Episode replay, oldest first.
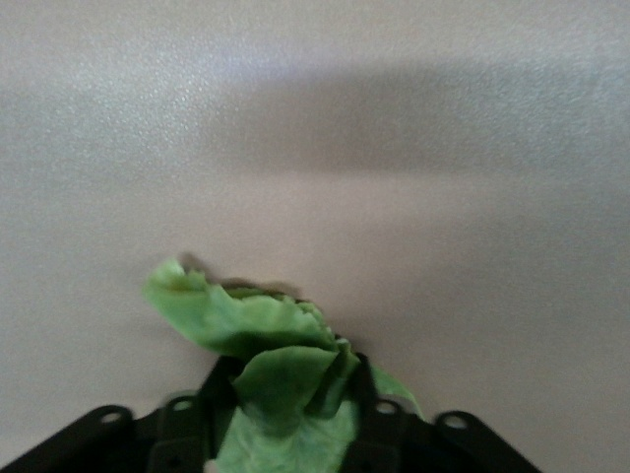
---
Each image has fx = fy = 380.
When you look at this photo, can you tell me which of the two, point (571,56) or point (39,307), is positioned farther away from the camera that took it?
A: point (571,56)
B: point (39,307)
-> B
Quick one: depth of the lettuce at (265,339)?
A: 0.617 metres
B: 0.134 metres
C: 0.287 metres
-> B
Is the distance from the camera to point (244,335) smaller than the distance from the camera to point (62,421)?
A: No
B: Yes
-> B
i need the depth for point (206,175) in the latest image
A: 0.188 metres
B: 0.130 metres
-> B
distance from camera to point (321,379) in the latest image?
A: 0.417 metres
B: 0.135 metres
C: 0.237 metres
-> B
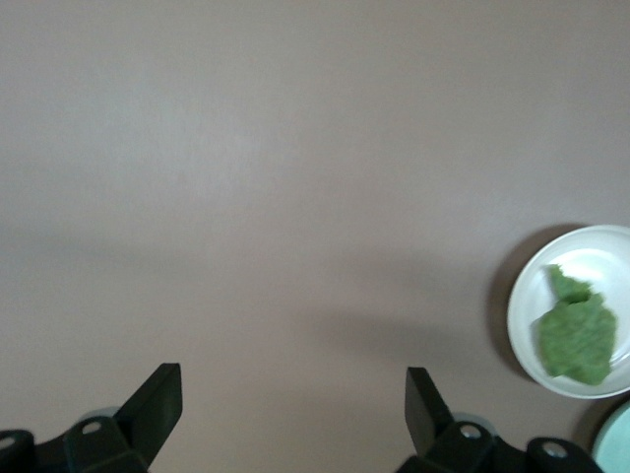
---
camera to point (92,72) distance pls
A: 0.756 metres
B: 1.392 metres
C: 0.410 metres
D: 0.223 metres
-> C
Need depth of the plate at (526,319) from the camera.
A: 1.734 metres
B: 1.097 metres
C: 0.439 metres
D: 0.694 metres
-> C
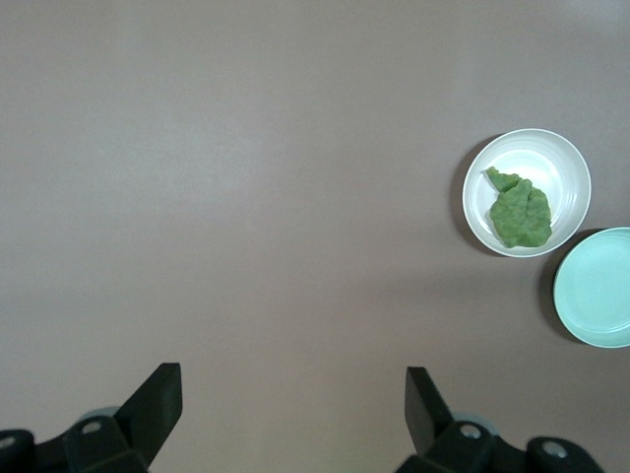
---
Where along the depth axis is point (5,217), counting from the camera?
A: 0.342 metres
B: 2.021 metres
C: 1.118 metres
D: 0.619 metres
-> D
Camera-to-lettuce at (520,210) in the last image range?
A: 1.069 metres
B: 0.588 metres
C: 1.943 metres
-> B
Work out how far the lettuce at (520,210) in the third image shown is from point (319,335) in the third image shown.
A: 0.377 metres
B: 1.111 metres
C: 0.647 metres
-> A
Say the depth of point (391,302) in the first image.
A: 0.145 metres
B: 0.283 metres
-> A
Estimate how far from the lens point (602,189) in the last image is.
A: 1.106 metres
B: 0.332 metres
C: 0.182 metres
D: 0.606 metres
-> D
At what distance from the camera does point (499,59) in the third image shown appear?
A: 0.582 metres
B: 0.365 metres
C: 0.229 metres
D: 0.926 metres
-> A
